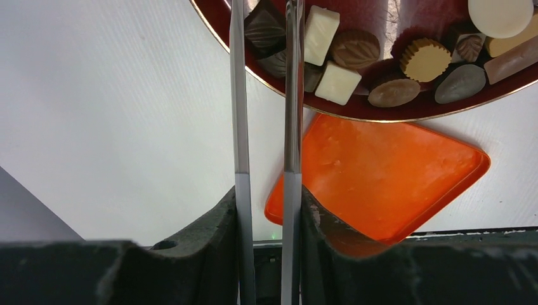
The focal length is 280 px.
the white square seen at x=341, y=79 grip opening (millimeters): 27
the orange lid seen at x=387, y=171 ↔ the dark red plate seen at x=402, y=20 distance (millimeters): 151
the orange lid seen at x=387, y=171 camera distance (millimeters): 288
